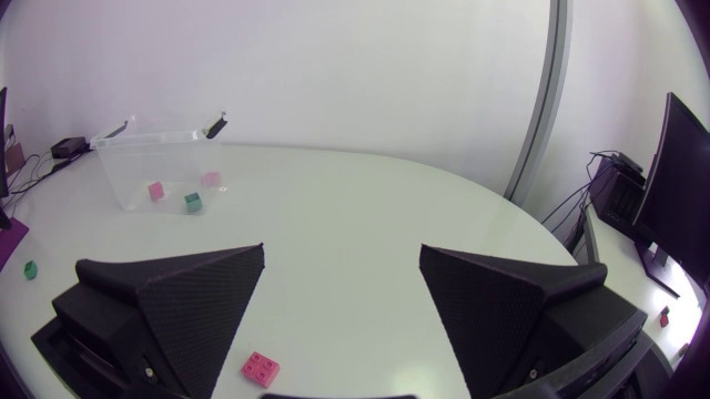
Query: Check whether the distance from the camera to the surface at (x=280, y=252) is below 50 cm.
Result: Yep
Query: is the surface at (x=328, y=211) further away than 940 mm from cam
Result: Nope
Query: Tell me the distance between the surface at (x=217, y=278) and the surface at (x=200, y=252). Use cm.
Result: 36.8 cm
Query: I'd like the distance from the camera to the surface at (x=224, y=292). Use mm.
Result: 69 mm
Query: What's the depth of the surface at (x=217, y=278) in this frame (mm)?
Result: 66 mm
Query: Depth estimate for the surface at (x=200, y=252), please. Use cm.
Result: 36.2 cm
